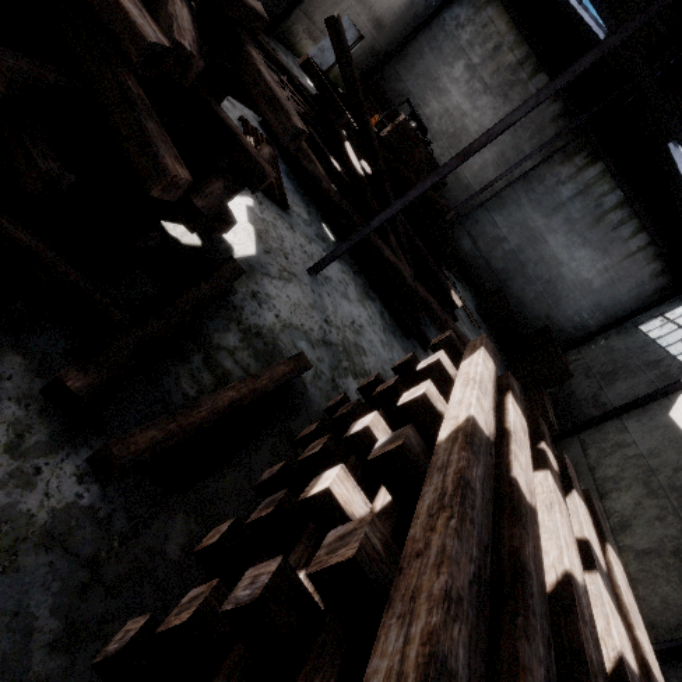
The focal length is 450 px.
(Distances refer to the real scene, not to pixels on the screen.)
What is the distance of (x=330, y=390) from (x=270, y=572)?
3912 millimetres

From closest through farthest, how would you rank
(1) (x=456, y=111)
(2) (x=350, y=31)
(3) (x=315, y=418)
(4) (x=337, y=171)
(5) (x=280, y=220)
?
(3) (x=315, y=418), (5) (x=280, y=220), (4) (x=337, y=171), (2) (x=350, y=31), (1) (x=456, y=111)

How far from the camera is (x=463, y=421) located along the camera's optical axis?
258 cm

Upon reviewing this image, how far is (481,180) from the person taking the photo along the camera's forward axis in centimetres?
2062

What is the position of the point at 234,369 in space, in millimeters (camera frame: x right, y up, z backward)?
(-1048, -283, -4376)

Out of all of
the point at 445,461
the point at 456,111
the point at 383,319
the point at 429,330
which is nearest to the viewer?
the point at 445,461

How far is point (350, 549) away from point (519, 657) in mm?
700

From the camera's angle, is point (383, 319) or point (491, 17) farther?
point (491, 17)

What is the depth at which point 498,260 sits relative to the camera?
836 inches

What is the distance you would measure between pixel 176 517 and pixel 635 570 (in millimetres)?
9263

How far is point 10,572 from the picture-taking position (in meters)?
2.20

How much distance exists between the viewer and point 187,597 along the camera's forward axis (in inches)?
82.3

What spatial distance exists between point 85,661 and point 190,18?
430 centimetres

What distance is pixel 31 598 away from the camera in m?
2.21

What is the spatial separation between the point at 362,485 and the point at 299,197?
677cm

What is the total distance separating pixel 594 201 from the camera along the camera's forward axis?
1941 cm

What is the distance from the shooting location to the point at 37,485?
8.19 ft

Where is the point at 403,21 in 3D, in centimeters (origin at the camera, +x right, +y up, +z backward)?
(258, 1326, -1871)

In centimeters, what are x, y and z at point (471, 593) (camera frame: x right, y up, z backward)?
(43, -84, -148)

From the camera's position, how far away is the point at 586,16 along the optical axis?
15.5 meters

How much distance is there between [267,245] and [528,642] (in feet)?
18.5

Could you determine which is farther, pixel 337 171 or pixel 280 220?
pixel 337 171
